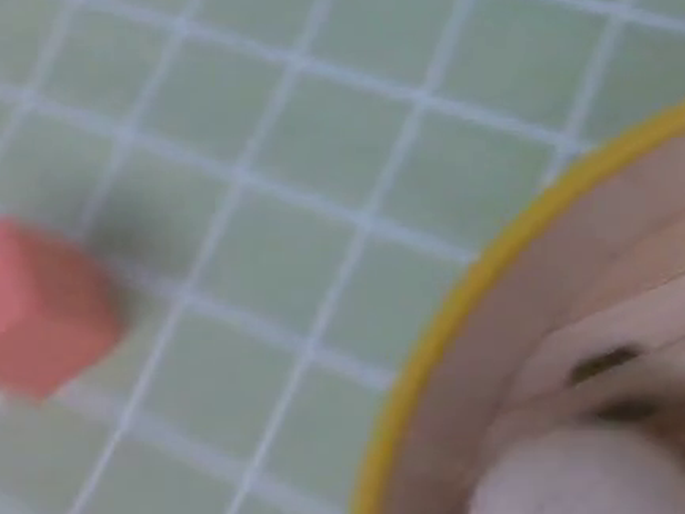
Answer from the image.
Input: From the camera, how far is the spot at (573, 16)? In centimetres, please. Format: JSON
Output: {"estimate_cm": 38.2}
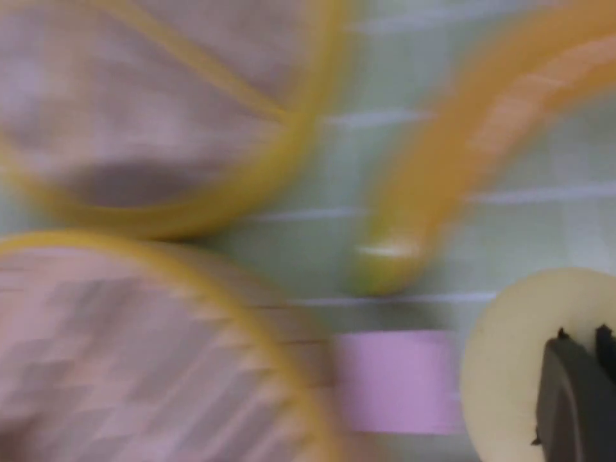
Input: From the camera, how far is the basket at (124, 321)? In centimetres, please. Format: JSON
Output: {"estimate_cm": 25.8}
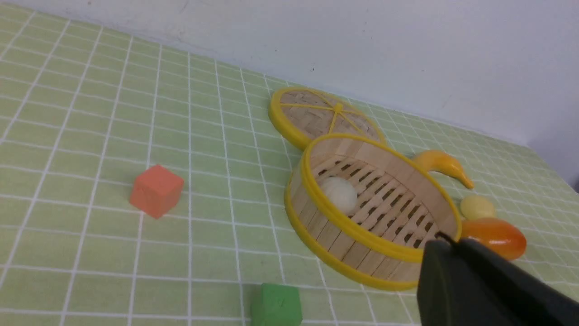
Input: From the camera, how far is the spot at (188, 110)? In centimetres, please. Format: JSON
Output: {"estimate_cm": 61.2}
